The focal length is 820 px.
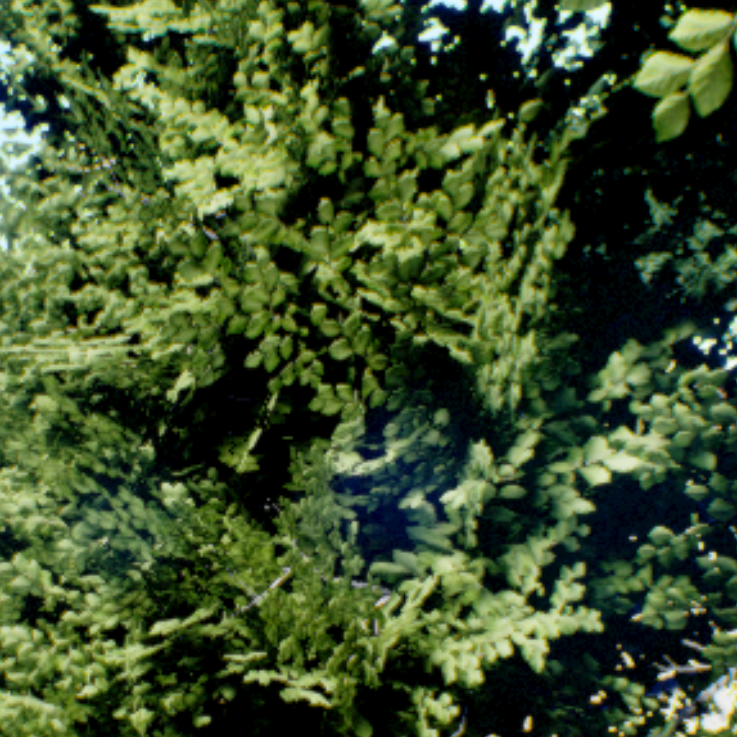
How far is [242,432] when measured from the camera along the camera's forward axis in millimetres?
2996

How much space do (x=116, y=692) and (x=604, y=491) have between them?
270 centimetres

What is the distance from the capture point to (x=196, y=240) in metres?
2.34

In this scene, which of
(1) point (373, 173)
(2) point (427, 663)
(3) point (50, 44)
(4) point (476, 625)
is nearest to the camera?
(1) point (373, 173)

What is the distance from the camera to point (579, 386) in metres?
3.13

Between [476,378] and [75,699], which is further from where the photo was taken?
[75,699]

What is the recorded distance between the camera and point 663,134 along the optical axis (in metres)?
1.24

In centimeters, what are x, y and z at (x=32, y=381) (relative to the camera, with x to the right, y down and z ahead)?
(-150, 6, 351)

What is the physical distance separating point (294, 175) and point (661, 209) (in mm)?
27493

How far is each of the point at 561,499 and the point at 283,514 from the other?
3.18 ft

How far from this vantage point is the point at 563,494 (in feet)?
9.07

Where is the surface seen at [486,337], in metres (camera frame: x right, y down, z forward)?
(0.34, -0.07, 2.65)

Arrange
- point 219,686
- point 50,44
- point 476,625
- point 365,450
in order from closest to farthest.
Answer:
point 476,625 < point 365,450 < point 219,686 < point 50,44

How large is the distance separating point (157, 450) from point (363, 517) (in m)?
1.84

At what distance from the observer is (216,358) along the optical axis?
2.47m

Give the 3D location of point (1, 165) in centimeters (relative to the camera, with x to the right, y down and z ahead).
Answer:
(-125, -67, 277)

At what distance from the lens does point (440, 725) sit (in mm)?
2756

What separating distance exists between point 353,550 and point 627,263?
8.01 feet

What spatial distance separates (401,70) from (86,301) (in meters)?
1.48

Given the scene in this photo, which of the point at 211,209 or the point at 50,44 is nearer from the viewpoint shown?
the point at 211,209

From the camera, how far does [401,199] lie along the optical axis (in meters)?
2.44

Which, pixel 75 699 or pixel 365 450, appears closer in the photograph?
pixel 365 450

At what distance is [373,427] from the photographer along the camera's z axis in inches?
120
